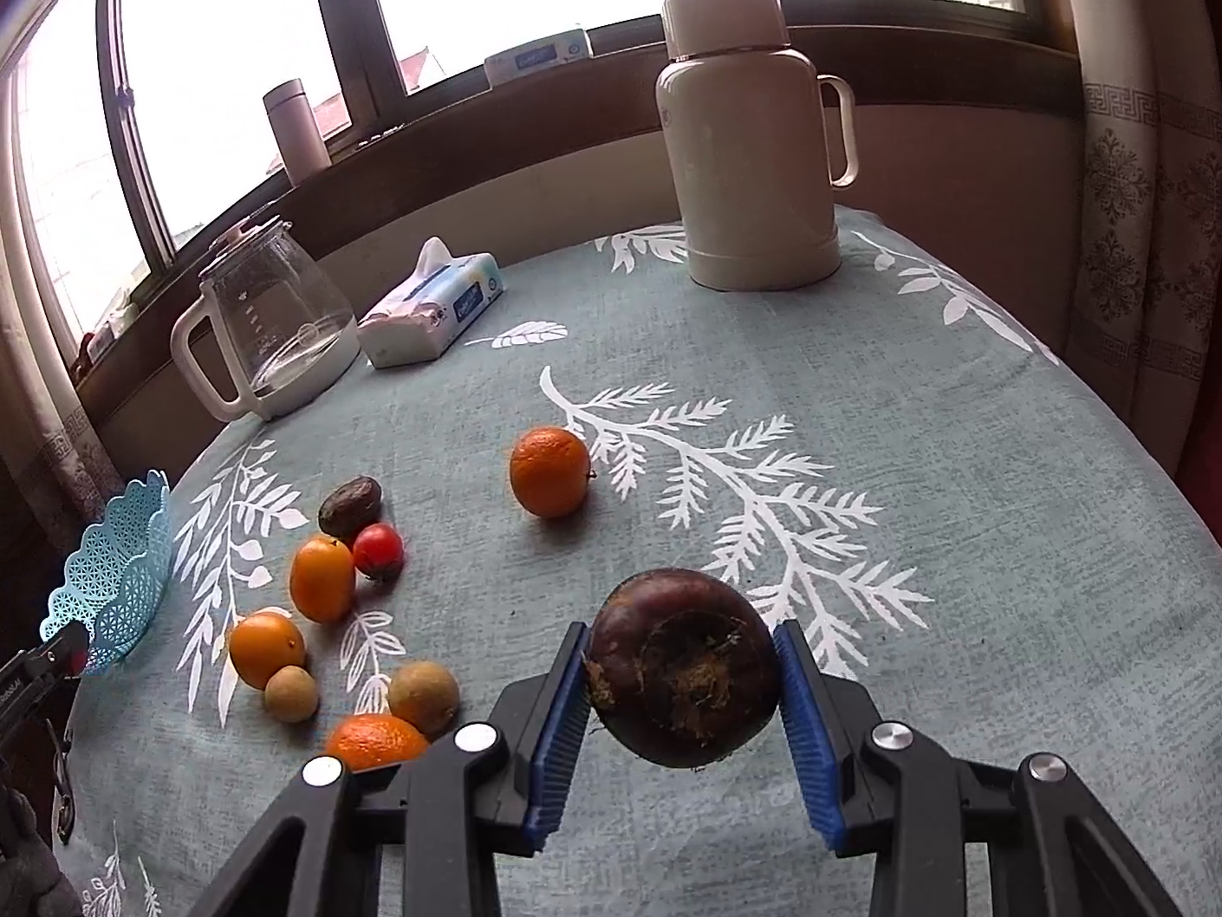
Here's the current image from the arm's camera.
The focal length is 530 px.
Suppose an object were set at the exact midpoint of the tissue pack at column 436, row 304 and the large dark brown round fruit at column 681, row 656. Would it show up right of the tissue pack in the image?
Answer:
Yes
If the robot finishes with the large dark brown round fruit at column 681, row 656 and moves on to the tissue pack, is its sideways motion in the image to the left or right?
Answer:
Left
Imagine walking toward the camera from a point far beyond both objects along its line of sight. Which would you reach second, the small red tomato at column 378, row 550 or the tissue pack?
Answer:
The small red tomato
In normalised coordinates running from -1 at the left edge to +1 at the right edge, is the small red tomato at column 378, row 550's horizontal coordinate positive or negative?
Answer:
Negative
Suppose the tissue pack and the small red tomato at column 378, row 550 traded spots. Would the tissue pack then be nearer the camera than the small red tomato at column 378, row 550?
Answer:
Yes
If the camera were level and pointing due south, would the small red tomato at column 378, row 550 be toward the east or west?
Answer:
East
